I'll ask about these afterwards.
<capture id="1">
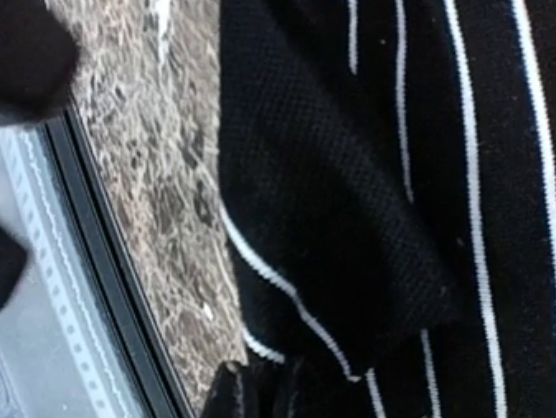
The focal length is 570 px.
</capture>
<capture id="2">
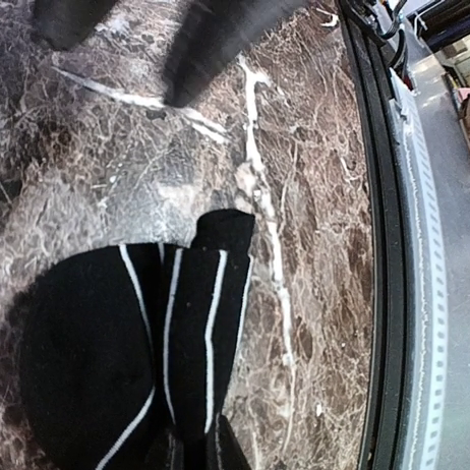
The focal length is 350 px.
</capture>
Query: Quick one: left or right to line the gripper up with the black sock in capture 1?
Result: right
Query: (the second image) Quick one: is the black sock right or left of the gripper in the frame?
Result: left
